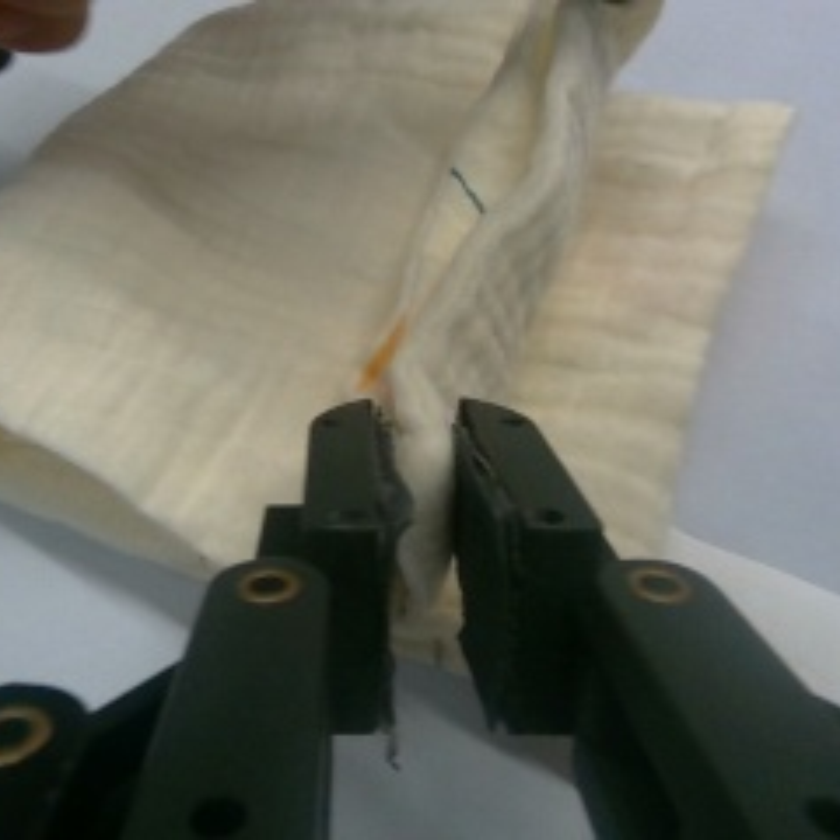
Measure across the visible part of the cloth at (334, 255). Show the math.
Real size ≈ 14.6 cm
Edges: (40, 150), (696, 386)
Size in pixels = √((696 − 40)² + (386 − 150)²) = 697 px
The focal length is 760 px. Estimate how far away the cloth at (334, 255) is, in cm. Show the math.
Distance from the camera = focal length × real size ÷ size in pixels = 760 × 14.6 ÷ 697 = 15.9 cm
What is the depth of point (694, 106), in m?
0.180
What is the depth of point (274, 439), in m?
0.129
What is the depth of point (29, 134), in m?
0.221
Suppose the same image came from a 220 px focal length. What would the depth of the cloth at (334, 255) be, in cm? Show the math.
Distance from the camera = focal length × real size ÷ size in pixels = 220 × 14.6 ÷ 697 = 4.6 cm
